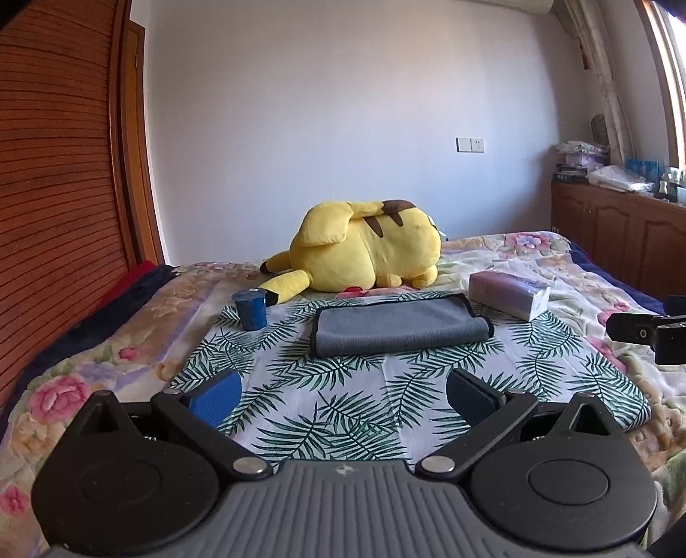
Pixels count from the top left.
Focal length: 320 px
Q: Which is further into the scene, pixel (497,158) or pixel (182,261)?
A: pixel (182,261)
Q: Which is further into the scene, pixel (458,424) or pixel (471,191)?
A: pixel (471,191)
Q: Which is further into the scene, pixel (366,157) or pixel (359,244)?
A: pixel (366,157)
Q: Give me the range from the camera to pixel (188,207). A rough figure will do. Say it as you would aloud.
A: one hundred sixty-three centimetres
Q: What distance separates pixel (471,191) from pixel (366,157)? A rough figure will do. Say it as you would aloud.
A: sixty centimetres
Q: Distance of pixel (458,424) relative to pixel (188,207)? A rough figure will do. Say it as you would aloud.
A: one hundred eighty centimetres
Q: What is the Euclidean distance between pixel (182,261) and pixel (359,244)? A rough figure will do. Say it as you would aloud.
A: one hundred forty-five centimetres
